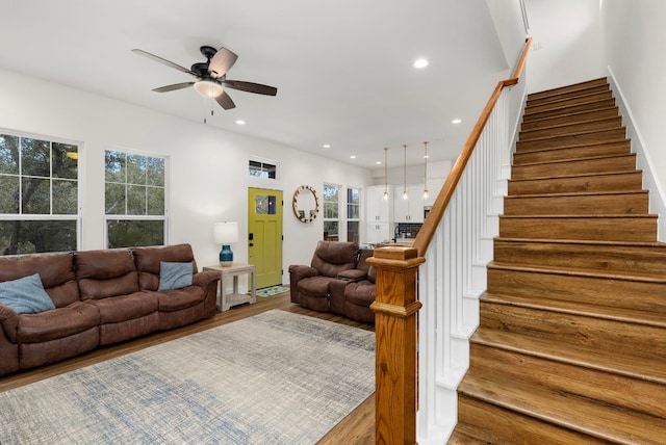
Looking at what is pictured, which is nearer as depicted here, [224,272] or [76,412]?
[76,412]

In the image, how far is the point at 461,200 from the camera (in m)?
1.59

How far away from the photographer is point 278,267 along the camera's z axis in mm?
6148

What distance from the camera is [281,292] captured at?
18.2ft

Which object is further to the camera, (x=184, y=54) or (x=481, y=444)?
(x=184, y=54)

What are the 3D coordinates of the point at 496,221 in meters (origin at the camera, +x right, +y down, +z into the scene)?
(1.22, 0.00, 2.35)

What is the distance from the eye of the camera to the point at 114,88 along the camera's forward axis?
3.60m

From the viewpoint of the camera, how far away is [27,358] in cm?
267

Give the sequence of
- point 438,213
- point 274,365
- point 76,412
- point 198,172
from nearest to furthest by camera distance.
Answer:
point 438,213 → point 76,412 → point 274,365 → point 198,172

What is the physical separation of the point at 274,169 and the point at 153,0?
13.2 ft

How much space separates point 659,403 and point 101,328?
3.99 meters

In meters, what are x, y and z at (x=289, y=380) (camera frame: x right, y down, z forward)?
(-0.34, 1.25, 2.52)

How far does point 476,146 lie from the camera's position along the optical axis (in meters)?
1.83

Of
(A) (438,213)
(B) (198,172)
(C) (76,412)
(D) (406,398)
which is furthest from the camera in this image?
(B) (198,172)

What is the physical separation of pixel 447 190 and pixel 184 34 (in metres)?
2.50

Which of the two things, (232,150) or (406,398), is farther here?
(232,150)

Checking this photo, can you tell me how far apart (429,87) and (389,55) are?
2.94ft

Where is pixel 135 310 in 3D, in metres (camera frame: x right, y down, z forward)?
(-2.07, 0.92, 3.32)

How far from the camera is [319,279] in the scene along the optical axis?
15.1 ft

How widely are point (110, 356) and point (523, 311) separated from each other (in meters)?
3.47

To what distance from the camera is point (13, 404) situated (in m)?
2.17

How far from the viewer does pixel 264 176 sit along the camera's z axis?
235 inches

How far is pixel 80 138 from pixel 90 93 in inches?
21.9
